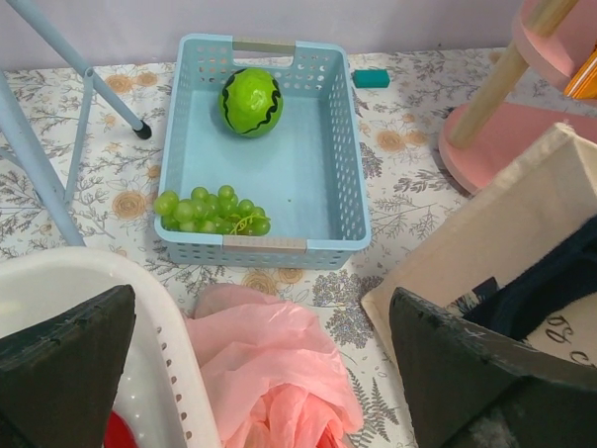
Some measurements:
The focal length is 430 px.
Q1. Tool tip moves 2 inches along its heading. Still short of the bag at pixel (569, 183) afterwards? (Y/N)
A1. Y

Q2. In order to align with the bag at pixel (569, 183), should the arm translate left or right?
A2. right

